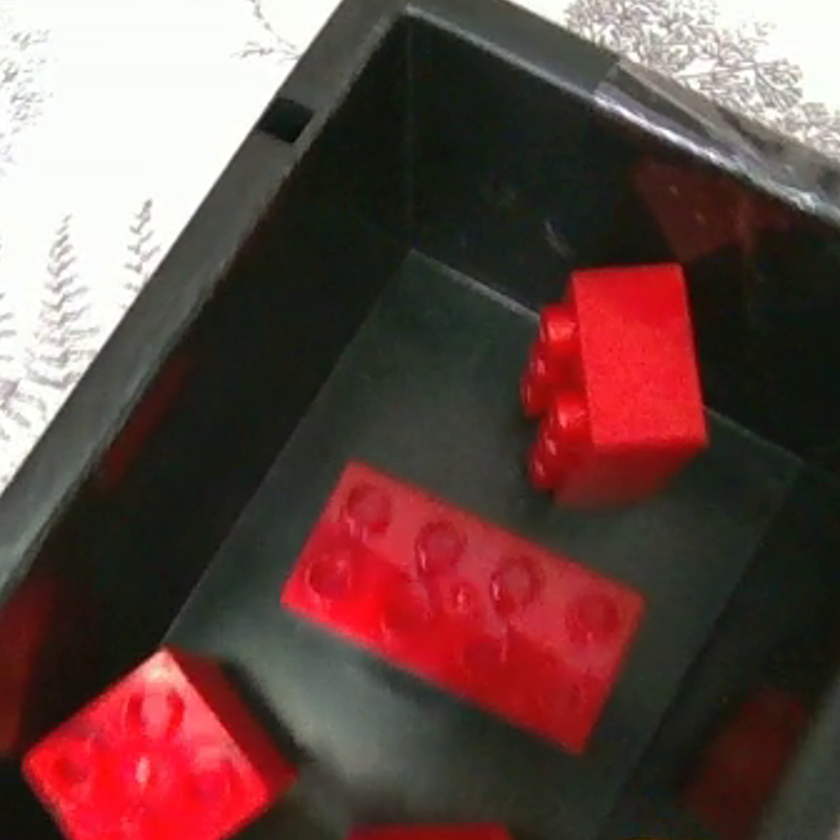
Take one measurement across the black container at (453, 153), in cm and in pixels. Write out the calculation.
True size ~ 11.6 cm
Edge pixels: (113, 335), (833, 823)
Size in pixels = sqrt((833 - 113)**2 + (823 - 335)**2) = 870 px
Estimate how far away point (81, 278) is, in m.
0.230
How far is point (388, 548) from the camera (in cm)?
19.0
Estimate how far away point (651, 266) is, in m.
0.168
